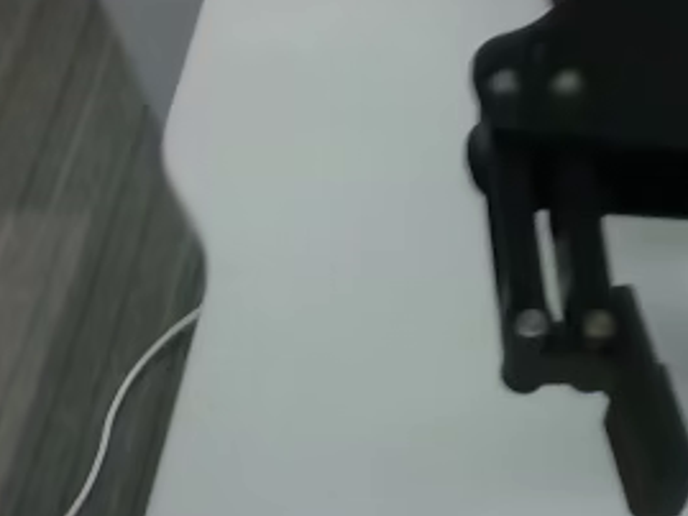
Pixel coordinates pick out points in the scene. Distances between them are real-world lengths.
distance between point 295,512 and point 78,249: 1252 mm
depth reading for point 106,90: 1730 mm
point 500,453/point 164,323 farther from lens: point 164,323
